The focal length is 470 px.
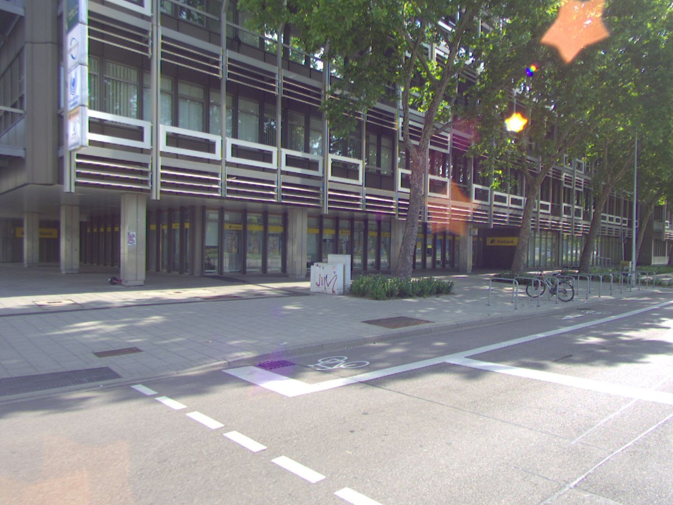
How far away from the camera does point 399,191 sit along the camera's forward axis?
83.4 ft

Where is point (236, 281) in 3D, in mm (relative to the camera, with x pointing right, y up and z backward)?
(-3920, -1092, -18260)

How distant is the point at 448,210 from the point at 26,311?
21782mm

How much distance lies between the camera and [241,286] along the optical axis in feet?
54.7

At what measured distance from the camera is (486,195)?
32.3 metres

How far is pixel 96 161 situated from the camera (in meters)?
13.7

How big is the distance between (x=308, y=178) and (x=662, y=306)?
13127mm

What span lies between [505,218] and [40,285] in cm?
2699

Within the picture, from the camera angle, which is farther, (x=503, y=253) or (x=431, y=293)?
(x=503, y=253)

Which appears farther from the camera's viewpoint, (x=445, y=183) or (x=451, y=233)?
(x=451, y=233)

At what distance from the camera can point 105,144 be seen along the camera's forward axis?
14.8 meters

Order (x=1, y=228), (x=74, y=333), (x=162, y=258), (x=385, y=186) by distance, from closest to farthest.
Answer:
(x=74, y=333) < (x=162, y=258) < (x=385, y=186) < (x=1, y=228)

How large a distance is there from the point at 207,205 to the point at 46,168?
769 cm

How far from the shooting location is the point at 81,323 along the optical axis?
29.9 feet

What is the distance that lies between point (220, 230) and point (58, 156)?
39.5 ft

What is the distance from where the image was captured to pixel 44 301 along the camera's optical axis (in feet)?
38.4

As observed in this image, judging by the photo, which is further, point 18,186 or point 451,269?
point 451,269

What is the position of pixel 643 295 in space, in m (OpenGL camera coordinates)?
(12.52, -1.69, -19.47)

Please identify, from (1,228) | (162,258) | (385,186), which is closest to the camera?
(162,258)

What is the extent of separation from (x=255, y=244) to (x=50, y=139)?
10581 millimetres

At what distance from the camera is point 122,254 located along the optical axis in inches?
627

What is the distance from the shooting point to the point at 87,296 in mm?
12729

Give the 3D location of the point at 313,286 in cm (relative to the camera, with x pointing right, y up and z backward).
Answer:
(-81, -115, -1647)
